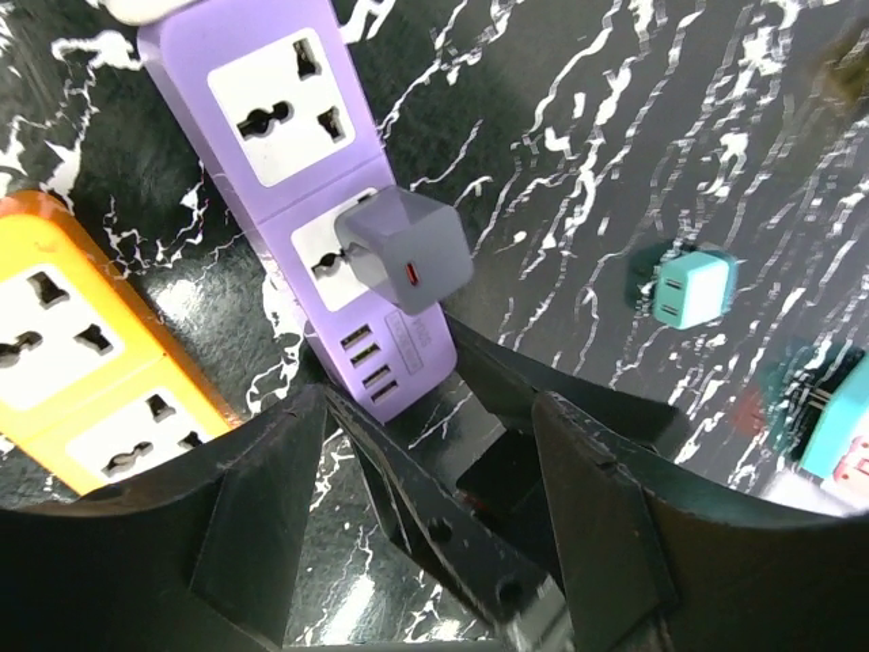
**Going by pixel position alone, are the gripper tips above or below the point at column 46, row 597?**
above

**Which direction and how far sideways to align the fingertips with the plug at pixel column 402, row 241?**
left by 0.8 centimetres

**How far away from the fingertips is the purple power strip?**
7.8 centimetres

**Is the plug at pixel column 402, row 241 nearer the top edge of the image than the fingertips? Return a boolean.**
true

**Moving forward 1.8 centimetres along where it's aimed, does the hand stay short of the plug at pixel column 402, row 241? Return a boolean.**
true

